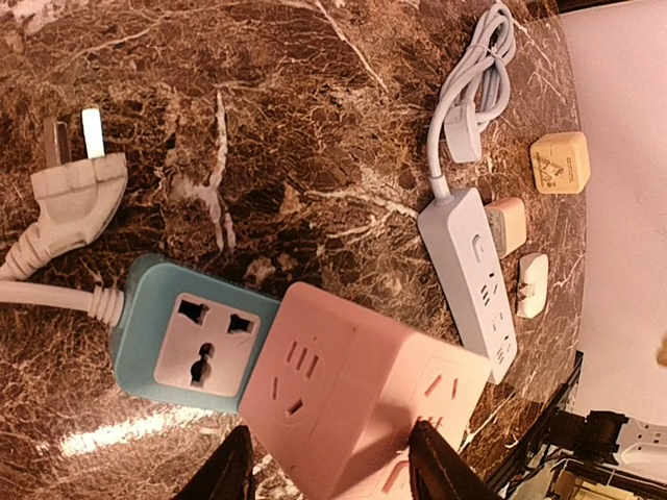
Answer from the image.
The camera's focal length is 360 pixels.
Which sits closer to the camera, the point at column 161, row 275 or the point at column 408, row 352, in this frame?
The point at column 408, row 352.
Which sits closer to the camera, the point at column 447, row 122 or the point at column 106, row 415, in this frame?
The point at column 106, row 415.
How far from the camera would you say the point at column 17, row 333 is? [centimetres] Roughly is fine.
10 cm.
Does the point at column 47, row 396 sit beyond the 4.6 cm mark from the camera? Yes or no?
Yes.
